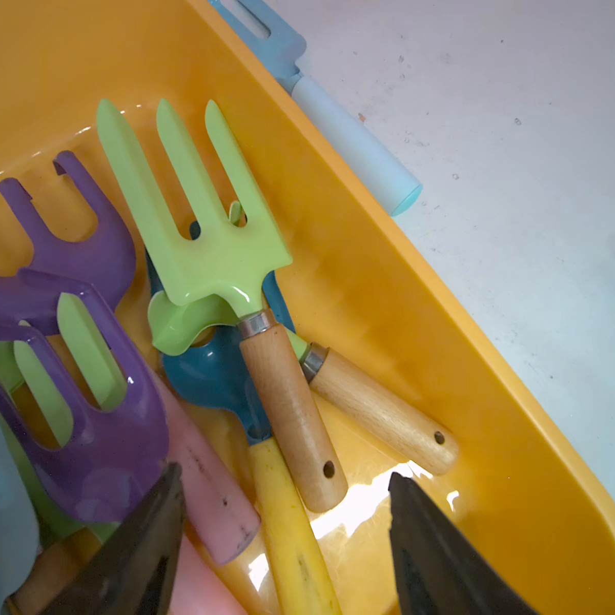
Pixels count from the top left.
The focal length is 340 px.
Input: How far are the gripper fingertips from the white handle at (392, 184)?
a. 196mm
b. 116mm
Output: a
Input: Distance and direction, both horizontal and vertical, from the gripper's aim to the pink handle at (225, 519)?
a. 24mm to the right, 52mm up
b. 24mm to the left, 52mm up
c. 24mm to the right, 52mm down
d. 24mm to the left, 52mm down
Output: d
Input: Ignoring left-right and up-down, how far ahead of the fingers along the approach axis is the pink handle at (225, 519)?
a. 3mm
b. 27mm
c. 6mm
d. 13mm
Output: b
